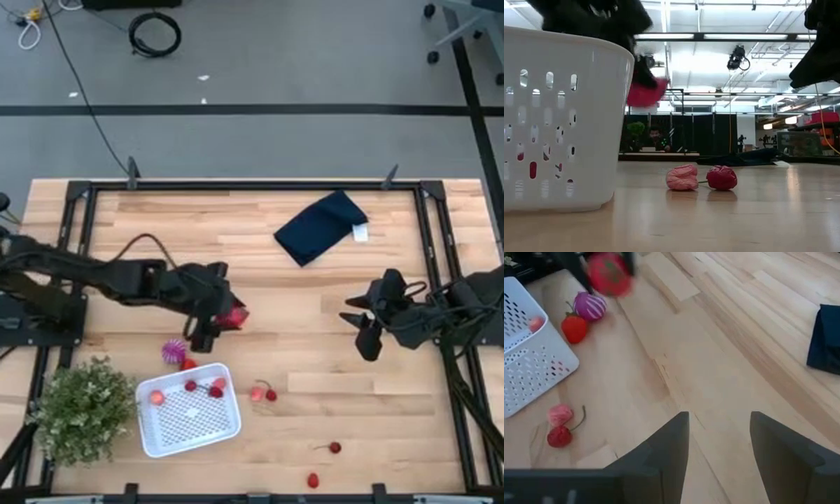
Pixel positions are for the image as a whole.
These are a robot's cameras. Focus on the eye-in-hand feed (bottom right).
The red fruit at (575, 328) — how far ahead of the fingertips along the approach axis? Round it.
28 centimetres
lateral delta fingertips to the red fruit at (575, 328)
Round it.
22 centimetres to the left
